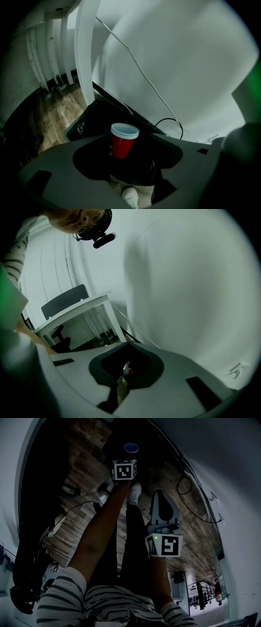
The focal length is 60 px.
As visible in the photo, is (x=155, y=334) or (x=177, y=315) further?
(x=155, y=334)

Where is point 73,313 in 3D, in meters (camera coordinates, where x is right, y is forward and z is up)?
(-0.364, 0.320, -0.005)

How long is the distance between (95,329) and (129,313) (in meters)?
0.75

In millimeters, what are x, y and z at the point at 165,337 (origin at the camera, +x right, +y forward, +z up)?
(233, 355, -159)

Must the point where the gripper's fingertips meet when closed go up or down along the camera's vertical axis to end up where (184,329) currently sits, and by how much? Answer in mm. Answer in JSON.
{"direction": "down", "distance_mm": 30}

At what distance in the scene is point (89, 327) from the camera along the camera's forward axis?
95.8cm

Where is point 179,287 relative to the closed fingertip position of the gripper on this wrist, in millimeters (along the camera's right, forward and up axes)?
(191, 78, 146)

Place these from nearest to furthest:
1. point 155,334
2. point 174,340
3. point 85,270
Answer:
point 174,340 < point 155,334 < point 85,270

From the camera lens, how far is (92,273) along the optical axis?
2.764ft

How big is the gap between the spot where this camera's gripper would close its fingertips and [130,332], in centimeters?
78.5

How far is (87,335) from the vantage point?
3.174 feet

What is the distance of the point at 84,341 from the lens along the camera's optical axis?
949 millimetres

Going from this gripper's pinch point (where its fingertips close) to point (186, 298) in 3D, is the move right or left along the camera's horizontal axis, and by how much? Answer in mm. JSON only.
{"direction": "right", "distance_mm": 218}

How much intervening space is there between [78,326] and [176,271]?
1.30m

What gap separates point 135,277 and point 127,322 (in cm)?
56.6

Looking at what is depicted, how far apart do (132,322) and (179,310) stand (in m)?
0.51

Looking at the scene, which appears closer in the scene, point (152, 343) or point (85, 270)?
point (152, 343)

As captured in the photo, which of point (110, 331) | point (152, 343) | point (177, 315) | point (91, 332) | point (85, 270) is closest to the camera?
point (177, 315)

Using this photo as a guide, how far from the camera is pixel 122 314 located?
0.77 m

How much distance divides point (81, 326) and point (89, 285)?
69.3 centimetres

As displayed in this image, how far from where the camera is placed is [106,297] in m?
0.42

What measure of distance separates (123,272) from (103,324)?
0.90 meters

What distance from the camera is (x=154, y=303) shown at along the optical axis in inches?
12.52

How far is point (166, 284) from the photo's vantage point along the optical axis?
0.22 metres

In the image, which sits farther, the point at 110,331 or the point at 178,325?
the point at 110,331

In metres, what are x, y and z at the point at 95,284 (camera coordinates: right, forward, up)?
(-0.582, 0.913, 0.477)
